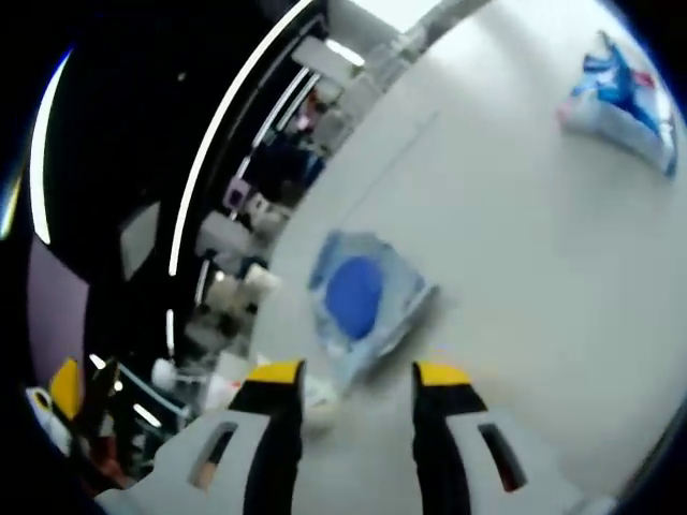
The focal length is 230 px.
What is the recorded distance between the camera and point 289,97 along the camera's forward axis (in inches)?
163.54

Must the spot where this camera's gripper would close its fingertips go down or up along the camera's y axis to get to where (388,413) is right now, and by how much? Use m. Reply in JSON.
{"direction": "down", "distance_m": 0.053}

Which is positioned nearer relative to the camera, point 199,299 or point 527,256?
point 527,256

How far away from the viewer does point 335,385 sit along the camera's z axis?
20.1cm

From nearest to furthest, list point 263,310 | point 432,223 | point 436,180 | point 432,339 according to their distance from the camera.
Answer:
point 432,339 → point 432,223 → point 436,180 → point 263,310

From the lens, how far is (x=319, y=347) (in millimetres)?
263

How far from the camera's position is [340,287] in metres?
0.256

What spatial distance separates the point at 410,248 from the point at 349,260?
8.3 cm

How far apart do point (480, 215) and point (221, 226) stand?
17.616ft

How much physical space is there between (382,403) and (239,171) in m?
5.642

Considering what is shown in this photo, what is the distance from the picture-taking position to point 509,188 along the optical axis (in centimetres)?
13.3

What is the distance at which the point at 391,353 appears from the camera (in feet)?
0.541

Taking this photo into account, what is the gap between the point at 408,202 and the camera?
244 millimetres

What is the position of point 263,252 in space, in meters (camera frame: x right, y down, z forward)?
(-1.197, -0.121, 2.840)

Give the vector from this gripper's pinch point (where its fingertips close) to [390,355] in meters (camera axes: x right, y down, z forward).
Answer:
(0.016, 0.017, 0.037)

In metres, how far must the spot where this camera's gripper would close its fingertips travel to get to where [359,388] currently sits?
0.070

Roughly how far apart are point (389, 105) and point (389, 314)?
0.620 m

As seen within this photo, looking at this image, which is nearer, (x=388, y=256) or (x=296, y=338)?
(x=388, y=256)

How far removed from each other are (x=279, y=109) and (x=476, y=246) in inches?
225.91

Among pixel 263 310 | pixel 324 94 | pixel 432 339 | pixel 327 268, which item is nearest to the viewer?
pixel 432 339

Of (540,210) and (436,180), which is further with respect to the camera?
(436,180)

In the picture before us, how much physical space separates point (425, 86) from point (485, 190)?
1.332 feet

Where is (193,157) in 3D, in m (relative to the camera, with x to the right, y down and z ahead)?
(-2.889, -1.885, 3.030)

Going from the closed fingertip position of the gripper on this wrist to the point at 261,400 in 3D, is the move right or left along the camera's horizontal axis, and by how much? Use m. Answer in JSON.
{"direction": "left", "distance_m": 0.048}

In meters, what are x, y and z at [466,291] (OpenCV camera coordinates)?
(0.073, 0.019, 0.135)

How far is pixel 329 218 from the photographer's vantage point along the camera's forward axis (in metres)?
0.477

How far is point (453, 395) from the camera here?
7.1cm
